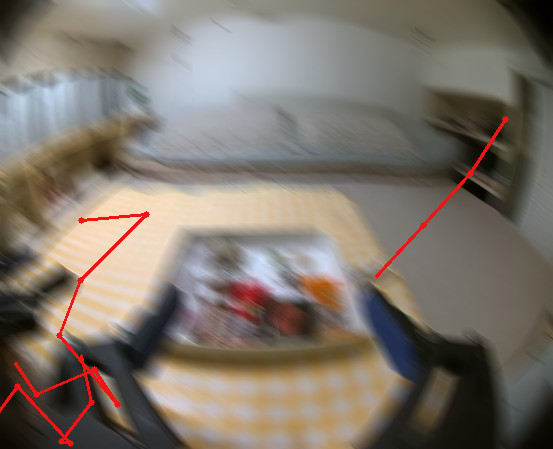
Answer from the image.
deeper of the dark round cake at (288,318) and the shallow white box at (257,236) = The shallow white box.
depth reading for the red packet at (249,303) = 31.3cm.
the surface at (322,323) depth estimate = 28.5cm.
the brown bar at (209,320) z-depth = 29.6cm.
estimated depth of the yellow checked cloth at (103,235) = 49.2cm.
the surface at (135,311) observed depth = 31.3cm.
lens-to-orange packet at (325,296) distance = 32.4cm.
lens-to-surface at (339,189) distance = 83.6cm.
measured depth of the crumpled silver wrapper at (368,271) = 39.8cm.
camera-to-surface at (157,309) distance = 8.5cm.
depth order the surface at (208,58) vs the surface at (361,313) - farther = The surface at (208,58).
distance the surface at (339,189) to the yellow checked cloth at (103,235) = 87.3cm.
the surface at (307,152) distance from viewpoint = 94.5cm.
